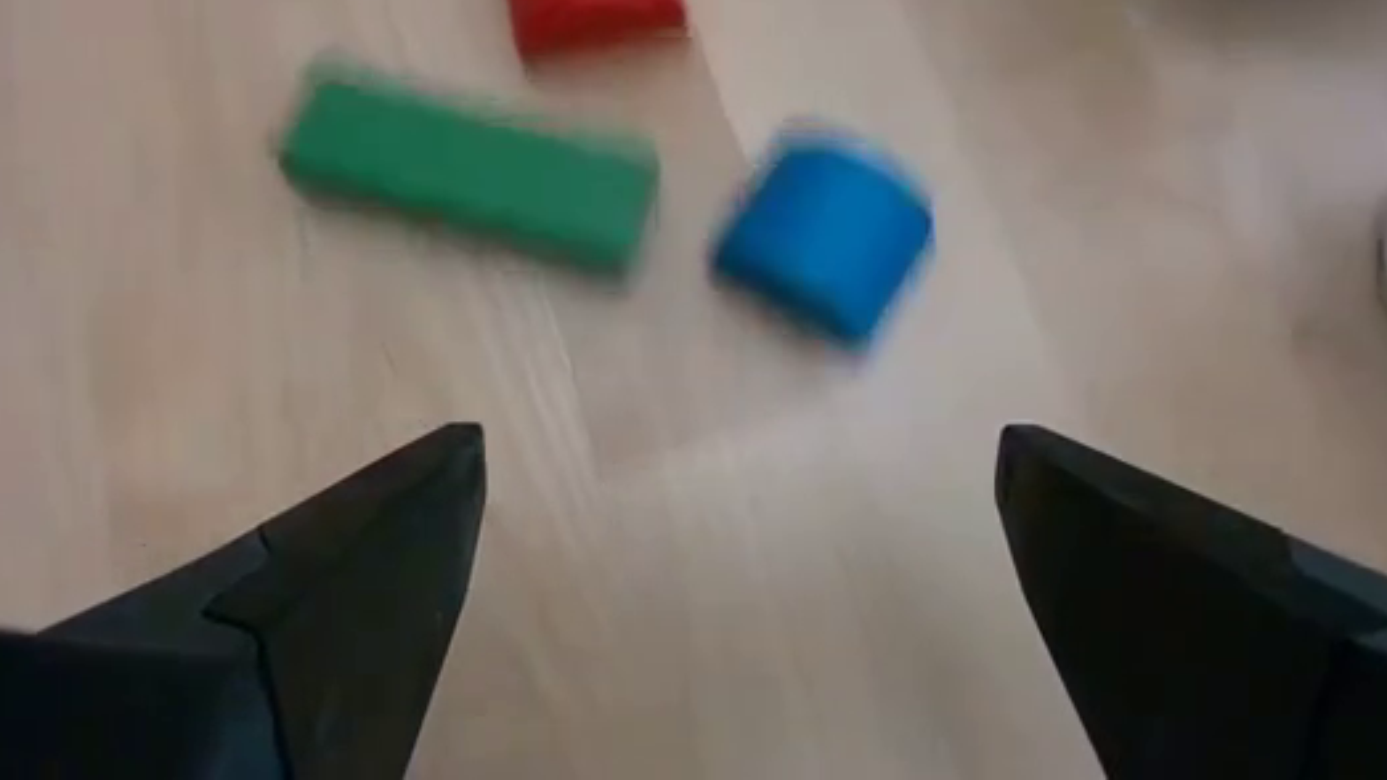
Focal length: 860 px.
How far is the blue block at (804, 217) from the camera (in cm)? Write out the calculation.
Real size ≈ 3.6 cm
Opposite edges: (748, 182), (906, 280)
Size in the image = √((906 - 748)² + (280 - 182)²) = 186 px
Distance from the camera = focal length × real size / size in the image = 860 × 3.6 / 186 = 16.6 cm
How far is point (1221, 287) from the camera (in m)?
0.174
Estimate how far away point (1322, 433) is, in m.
0.166
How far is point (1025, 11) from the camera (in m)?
0.192
